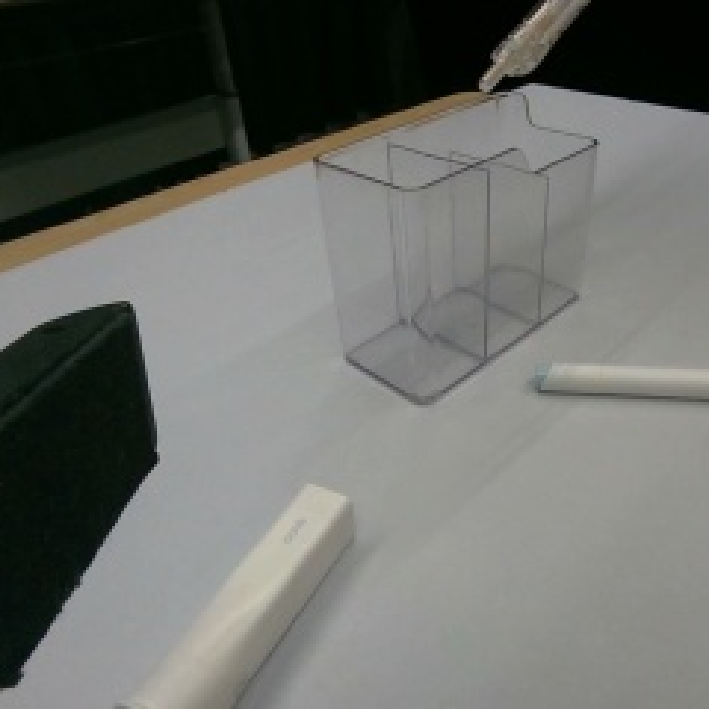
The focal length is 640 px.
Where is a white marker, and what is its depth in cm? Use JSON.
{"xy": [202, 677], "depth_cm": 17.0}
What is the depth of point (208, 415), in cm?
29.3
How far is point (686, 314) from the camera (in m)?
0.336
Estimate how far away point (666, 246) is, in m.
0.400
